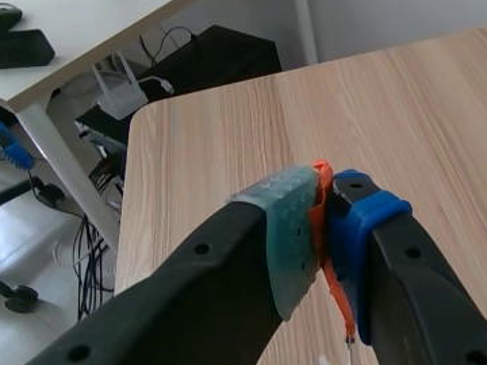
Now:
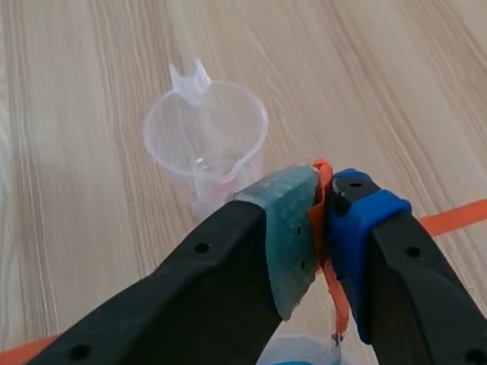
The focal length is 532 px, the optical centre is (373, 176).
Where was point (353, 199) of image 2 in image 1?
on the gripper
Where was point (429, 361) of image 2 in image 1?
on the gripper
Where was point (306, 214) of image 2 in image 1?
on the gripper
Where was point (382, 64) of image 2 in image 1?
out of view
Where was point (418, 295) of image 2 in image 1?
on the gripper
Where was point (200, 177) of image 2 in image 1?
out of view
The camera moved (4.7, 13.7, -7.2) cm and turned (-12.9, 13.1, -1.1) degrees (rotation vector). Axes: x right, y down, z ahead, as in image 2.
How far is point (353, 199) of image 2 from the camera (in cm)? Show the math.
In image 1: it moves with the camera, so can't triangulate
Estimated depth ≈ 10.7 cm
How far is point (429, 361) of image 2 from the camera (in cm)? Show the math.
In image 1: it moves with the camera, so can't triangulate
Estimated depth ≈ 6.7 cm
